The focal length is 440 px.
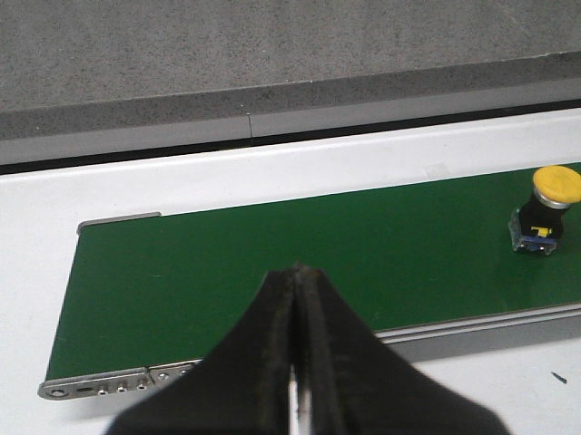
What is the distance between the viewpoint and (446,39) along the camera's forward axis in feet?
1.928

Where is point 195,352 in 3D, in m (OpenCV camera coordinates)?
(-0.072, 0.117, 0.339)

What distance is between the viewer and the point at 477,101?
1.980 ft

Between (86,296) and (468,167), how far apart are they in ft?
1.475

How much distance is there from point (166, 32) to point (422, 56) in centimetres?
35.0

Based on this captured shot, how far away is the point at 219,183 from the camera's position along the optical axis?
0.555 m

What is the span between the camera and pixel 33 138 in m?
0.547

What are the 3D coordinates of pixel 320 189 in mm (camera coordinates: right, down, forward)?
(36, -9, 542)

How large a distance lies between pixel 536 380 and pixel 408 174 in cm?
26.0

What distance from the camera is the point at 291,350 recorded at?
0.331 ft

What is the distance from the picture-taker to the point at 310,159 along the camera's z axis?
57.9cm

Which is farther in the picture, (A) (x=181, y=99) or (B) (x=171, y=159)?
(B) (x=171, y=159)

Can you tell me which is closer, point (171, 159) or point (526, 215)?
point (526, 215)

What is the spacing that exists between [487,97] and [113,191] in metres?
0.499

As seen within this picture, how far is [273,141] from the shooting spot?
60.9 centimetres

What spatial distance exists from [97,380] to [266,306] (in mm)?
295

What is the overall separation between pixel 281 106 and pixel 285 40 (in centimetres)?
10.9

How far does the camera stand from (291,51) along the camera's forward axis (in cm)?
58.1

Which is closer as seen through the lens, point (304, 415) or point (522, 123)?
point (304, 415)

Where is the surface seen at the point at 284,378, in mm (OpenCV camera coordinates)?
(-1, 29, 72)

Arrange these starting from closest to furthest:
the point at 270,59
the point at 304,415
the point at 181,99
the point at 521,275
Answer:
the point at 304,415
the point at 521,275
the point at 181,99
the point at 270,59

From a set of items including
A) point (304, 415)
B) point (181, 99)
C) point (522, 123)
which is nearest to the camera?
point (304, 415)

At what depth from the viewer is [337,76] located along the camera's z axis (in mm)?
538
